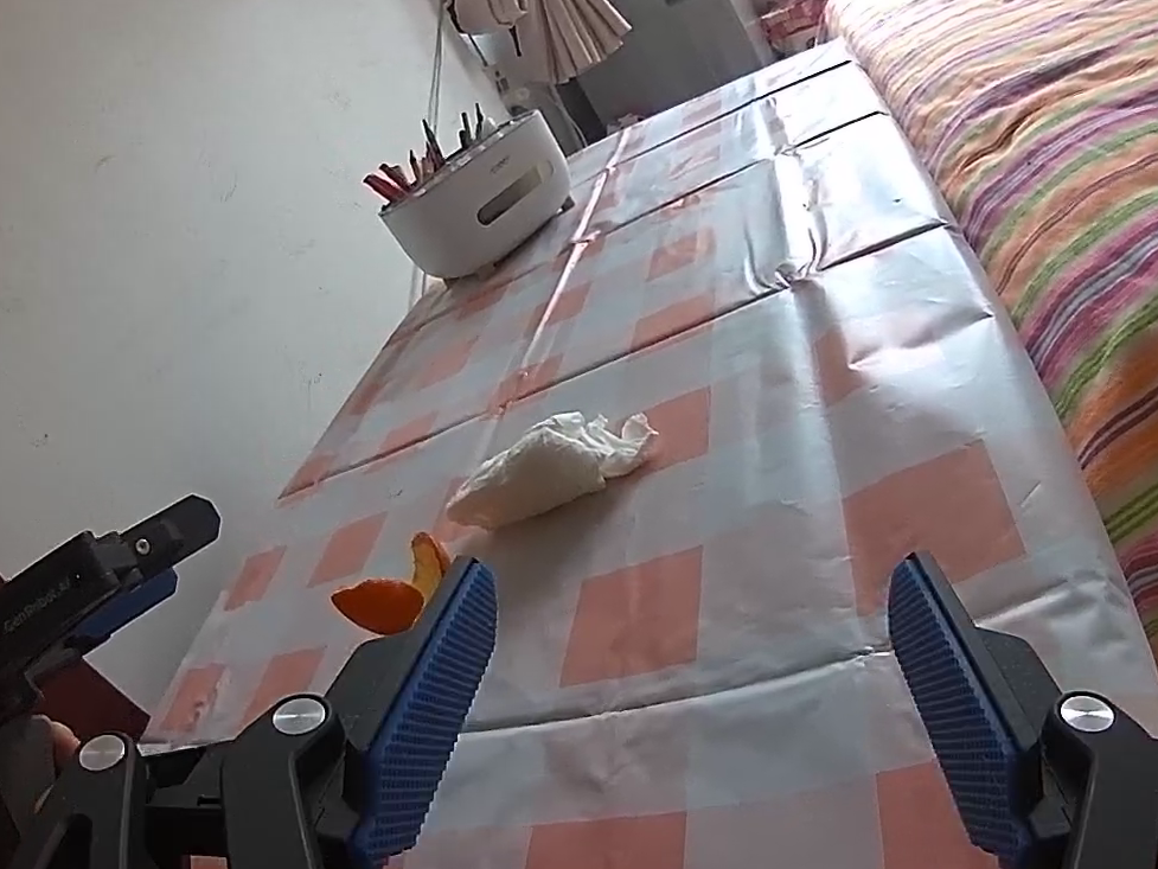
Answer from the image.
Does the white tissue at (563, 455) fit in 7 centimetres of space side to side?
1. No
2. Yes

2

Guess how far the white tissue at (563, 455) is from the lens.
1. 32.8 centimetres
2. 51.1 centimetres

1

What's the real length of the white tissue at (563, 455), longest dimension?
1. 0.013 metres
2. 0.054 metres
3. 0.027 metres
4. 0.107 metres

4

